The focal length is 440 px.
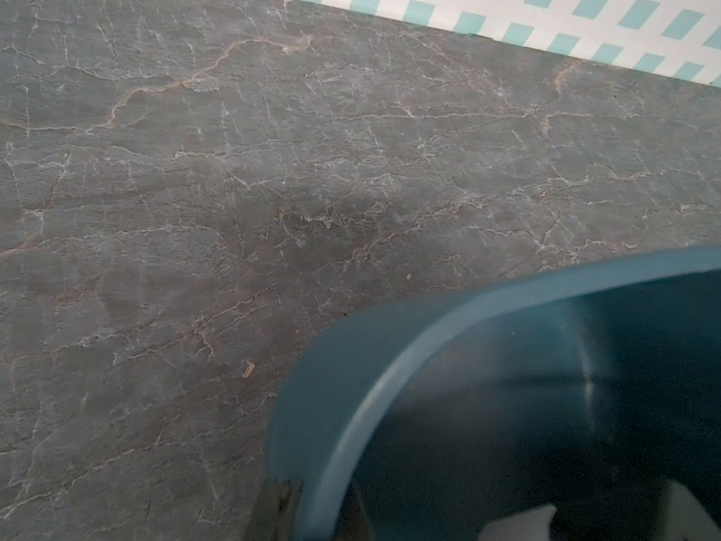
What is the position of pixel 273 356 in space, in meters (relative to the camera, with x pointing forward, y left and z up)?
(0.245, 0.050, -0.045)

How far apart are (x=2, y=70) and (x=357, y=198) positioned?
0.26 m

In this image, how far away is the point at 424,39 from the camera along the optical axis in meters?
0.44

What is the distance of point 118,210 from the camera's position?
0.25 meters

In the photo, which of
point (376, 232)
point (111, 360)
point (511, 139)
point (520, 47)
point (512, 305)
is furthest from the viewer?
point (520, 47)

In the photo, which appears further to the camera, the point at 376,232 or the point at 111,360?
the point at 376,232

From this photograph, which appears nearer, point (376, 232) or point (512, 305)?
point (512, 305)

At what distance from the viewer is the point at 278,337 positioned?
250 millimetres

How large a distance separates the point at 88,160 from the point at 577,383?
11.23 inches

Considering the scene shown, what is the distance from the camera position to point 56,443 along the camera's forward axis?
0.620 feet

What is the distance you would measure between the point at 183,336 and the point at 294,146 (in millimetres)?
158

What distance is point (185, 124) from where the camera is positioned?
29.8 cm

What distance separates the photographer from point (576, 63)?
1.667 ft

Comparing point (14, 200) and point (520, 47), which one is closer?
point (14, 200)

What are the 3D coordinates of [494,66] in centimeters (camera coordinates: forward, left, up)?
(45.8, -13.0, 19.1)

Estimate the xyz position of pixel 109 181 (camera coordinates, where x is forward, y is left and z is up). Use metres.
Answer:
(0.257, 0.158, 0.052)

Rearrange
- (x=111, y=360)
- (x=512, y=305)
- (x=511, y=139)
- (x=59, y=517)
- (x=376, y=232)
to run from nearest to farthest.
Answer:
(x=512, y=305), (x=59, y=517), (x=111, y=360), (x=376, y=232), (x=511, y=139)

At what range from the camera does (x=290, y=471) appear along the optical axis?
9.0 cm

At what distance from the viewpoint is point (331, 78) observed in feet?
1.21

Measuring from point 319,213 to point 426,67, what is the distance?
8.08 inches

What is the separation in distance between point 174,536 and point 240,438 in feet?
0.16

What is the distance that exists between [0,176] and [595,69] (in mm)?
563

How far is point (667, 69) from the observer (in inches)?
23.11
